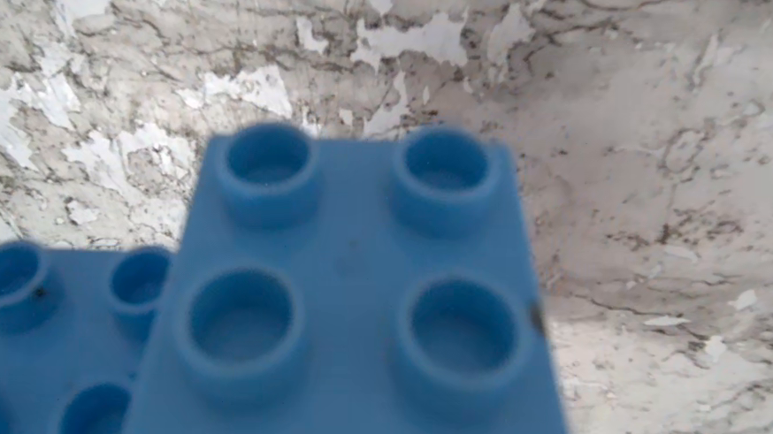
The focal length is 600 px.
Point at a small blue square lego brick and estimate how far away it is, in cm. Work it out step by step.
Location: (346, 432)
Edge pixels: (143, 371), (555, 380)
Apparent size = √((555 − 143)² + (380 − 371)²) = 412 px
True size ≈ 3.3 cm
Depth = focal length × true size / apparent size = 600 × 3.3 / 412 = 4.8 cm
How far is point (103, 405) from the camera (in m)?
0.062
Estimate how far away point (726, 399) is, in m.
0.200
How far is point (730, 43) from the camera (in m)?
0.135
